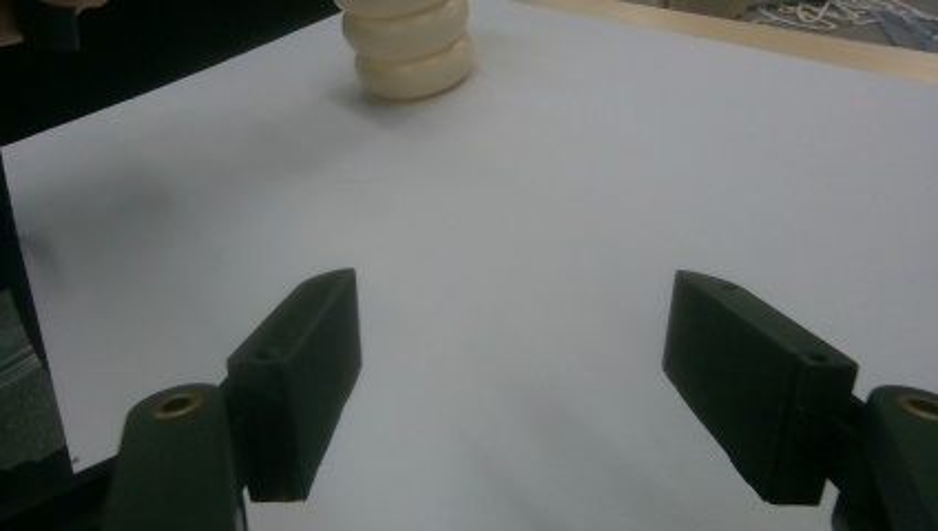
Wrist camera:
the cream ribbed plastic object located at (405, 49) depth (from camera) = 37 cm
